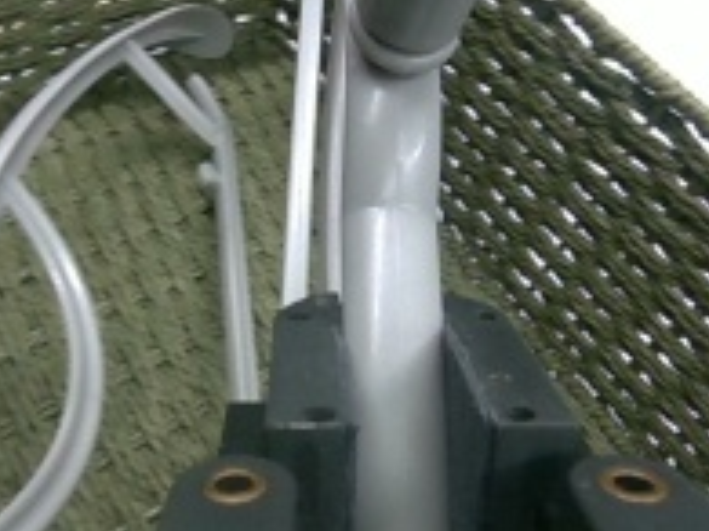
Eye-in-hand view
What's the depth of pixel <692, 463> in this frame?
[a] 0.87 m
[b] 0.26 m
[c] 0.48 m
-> [b]
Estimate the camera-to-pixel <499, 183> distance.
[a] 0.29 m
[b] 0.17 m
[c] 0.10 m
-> [a]
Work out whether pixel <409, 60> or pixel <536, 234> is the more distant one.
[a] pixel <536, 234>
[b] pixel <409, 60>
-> [a]
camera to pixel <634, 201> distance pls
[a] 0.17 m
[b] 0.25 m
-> [b]
